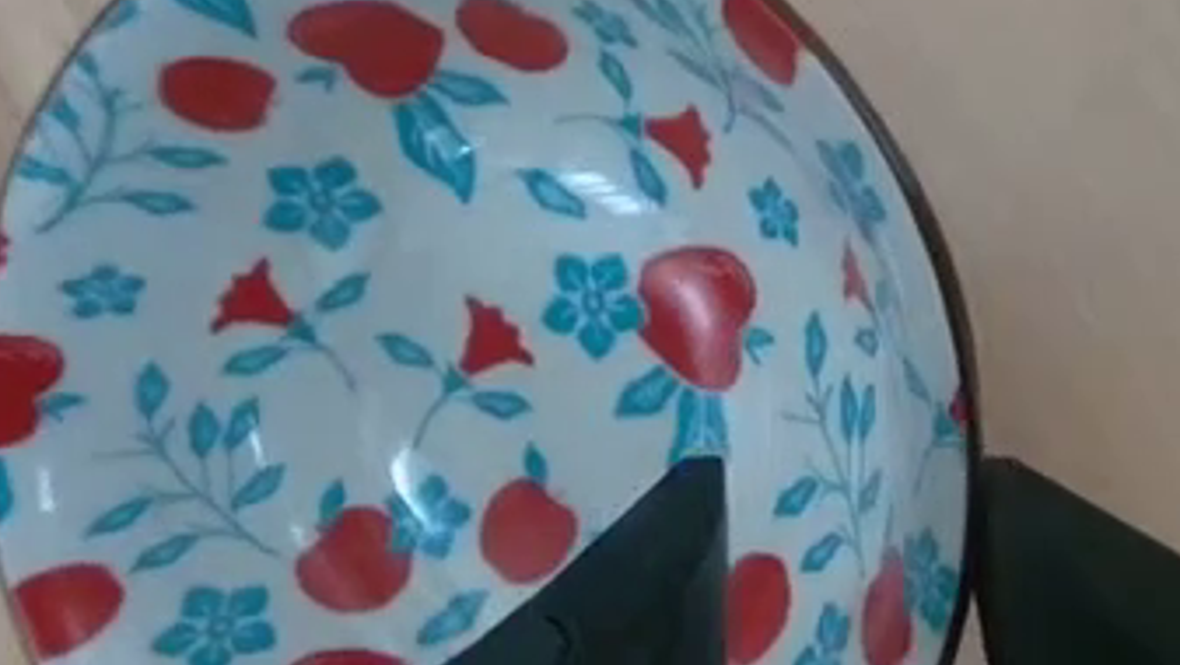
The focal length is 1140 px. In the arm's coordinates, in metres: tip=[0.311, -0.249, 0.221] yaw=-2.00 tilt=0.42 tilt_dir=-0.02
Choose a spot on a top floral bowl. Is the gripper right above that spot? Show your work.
Top floral bowl: at (467, 243)
Going straight down, the gripper lands at: (868, 460)
Gap right in the image ~ -0.057 m
Gap up in the image ~ 0.028 m
Image right, in the arm's axes = (cos(yaw), sin(yaw)) = (cos(-2.00), sin(-2.00)) = (-0.416, -0.909)
Image up, in the arm's axes = (-sin(yaw), cos(yaw)) = (0.909, -0.416)
Move = gap right * image right + gap up * image up = -0.057 * (-0.416, -0.909) + 0.028 * (0.909, -0.416) = (0.049, 0.040) m
Target = tip + move = (0.311, -0.249) + (0.049, 0.040) = (0.360, -0.209) m
Distance to move = sqrt(0.049**2 + 0.040**2) = 0.063 m
Lined up (within 0.02 m)? 0.063 >= 0.02, so no
